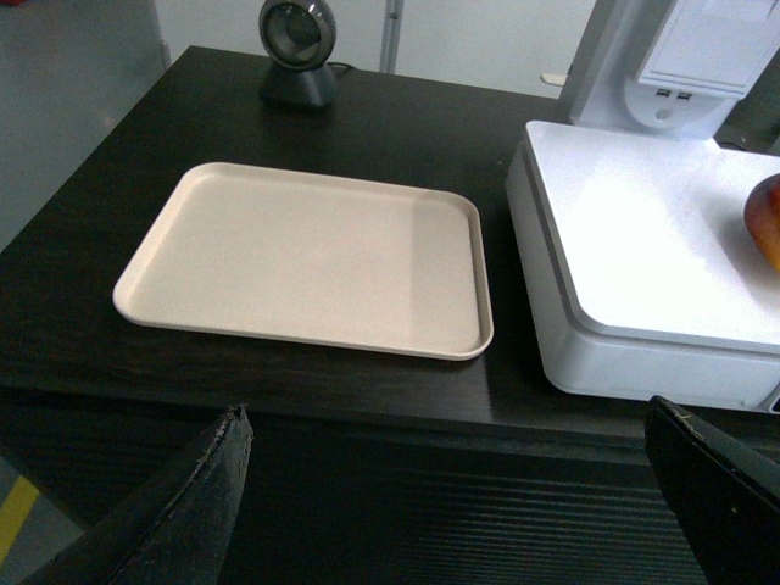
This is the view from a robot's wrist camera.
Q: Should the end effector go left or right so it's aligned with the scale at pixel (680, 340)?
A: right
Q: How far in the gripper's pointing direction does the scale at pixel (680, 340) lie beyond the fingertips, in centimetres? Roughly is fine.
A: roughly 19 cm
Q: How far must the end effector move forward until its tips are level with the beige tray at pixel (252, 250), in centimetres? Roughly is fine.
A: roughly 33 cm
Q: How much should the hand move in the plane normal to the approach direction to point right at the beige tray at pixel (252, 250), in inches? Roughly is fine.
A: left by 6 in and down by 5 in
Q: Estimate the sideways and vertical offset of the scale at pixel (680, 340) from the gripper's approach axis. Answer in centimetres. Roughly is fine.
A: right by 18 cm and down by 11 cm
